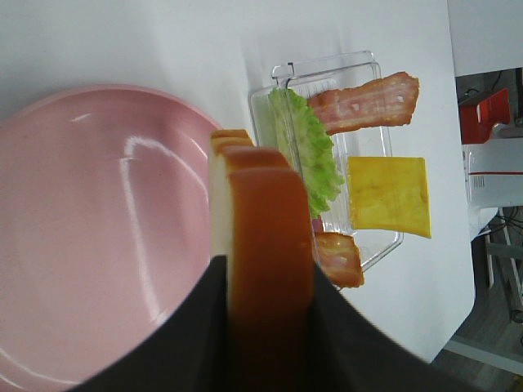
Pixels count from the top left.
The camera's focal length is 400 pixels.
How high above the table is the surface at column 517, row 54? Approximately 83 millimetres
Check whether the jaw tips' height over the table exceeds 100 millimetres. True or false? True
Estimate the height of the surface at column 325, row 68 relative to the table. Approximately 45 millimetres
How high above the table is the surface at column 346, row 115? Approximately 16 millimetres
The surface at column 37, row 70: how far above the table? Approximately 0 millimetres
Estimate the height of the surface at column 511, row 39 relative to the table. Approximately 77 millimetres
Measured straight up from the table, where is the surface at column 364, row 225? Approximately 16 millimetres
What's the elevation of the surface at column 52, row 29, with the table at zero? Approximately 0 millimetres
